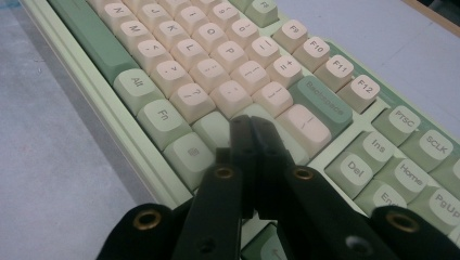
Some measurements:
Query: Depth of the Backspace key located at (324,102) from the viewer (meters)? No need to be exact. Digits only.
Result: 0.13
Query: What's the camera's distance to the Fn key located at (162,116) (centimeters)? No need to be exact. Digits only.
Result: 11
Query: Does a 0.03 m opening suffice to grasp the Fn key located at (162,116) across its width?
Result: Yes
